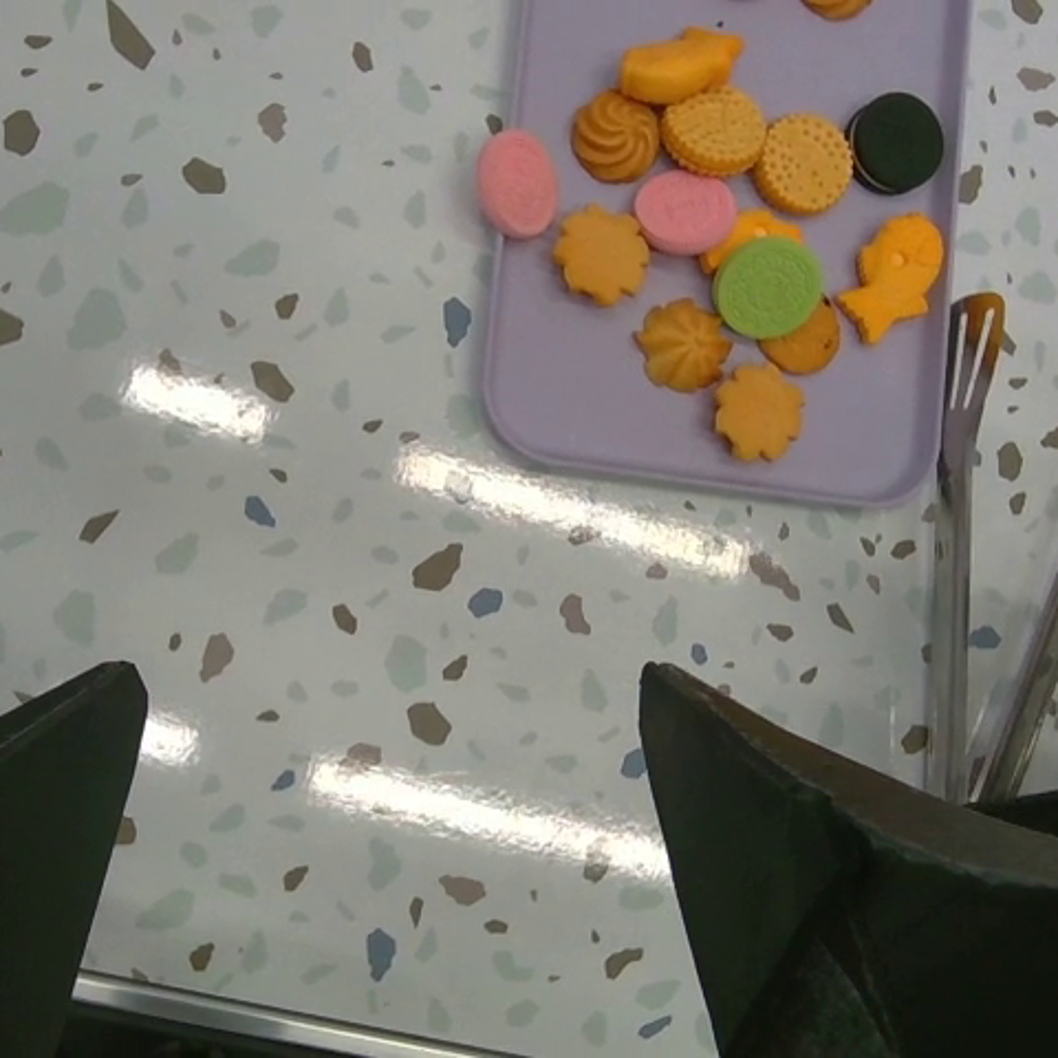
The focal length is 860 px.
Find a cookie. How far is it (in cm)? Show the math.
Pixel: (719, 210)
Opposite edges: (633, 213), (737, 213)
Apparent size = 737 - 633 = 104 px
Real size: about 4.5 cm
Depth = focal length * real size / apparent size = 860 * 4.5 / 104 = 37.2 cm
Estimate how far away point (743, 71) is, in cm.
40.3
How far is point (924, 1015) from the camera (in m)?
0.065
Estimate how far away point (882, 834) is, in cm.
7.5
